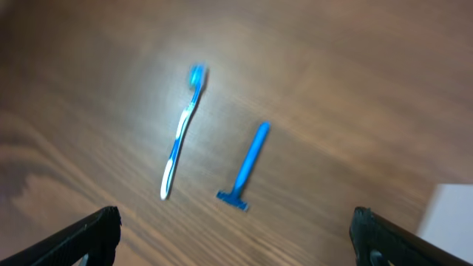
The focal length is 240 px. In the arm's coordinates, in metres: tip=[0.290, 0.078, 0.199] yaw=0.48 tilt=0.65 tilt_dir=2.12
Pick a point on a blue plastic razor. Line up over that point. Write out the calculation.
Blue plastic razor: pixel (230, 198)
Spot straight below the gripper: (245, 191)
Offset right in the image ≈ -0.018 m
Offset up in the image ≈ -0.008 m
Image right, in the arm's axes = (cos(yaw), sin(yaw)) = (cos(0.48), sin(0.48)) = (0.887, 0.462)
Image up, in the arm's axes = (-sin(yaw), cos(yaw)) = (-0.462, 0.887)
Move = offset right × image right + offset up × image up = -0.018 × (0.887, 0.462) + (-0.008) × (-0.462, 0.887) = (-0.012, -0.015) m
New position = tip + move = (0.290, 0.078) + (-0.012, -0.015) = (0.278, 0.063) m
Length of the move = √((-0.012)² + (-0.015)²) = 0.019 m
Lined up already (within 0.02 m)? 0.019 < 0.02, so yes
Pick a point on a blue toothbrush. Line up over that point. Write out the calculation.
Blue toothbrush: pixel (197, 70)
Spot straight below the gripper: (245, 191)
Offset right in the image ≈ -0.066 m
Offset up in the image ≈ 0.164 m
Image right, in the arm's axes = (cos(yaw), sin(yaw)) = (cos(0.48), sin(0.48)) = (0.887, 0.462)
Image up, in the arm's axes = (-sin(yaw), cos(yaw)) = (-0.462, 0.887)
Move = offset right × image right + offset up × image up = -0.066 × (0.887, 0.462) + 0.164 × (-0.462, 0.887) = (-0.134, 0.115) m
New position = tip + move = (0.290, 0.078) + (-0.134, 0.115) = (0.156, 0.193) m
Length of the move = √((-0.134)² + 0.115²) = 0.177 m
Lined up already (within 0.02 m)? 0.177 ≥ 0.02, so no
